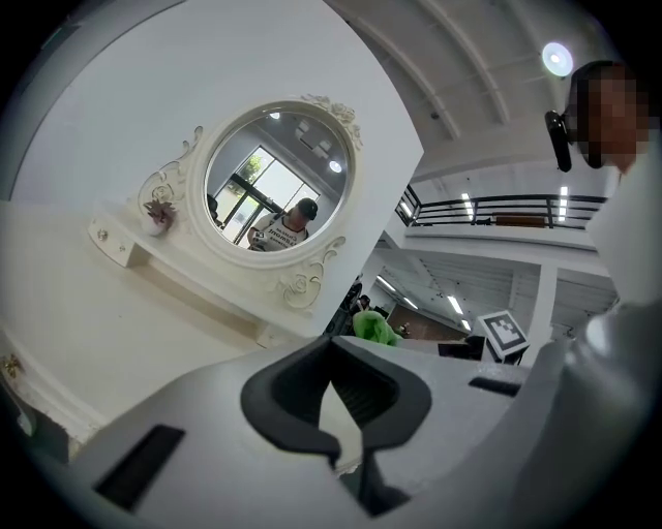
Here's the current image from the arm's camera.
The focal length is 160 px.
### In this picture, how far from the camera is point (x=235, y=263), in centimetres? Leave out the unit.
41.3

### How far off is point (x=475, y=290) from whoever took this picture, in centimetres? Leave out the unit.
287.9

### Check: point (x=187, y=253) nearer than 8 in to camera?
Nope

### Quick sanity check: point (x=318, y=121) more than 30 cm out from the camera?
Yep

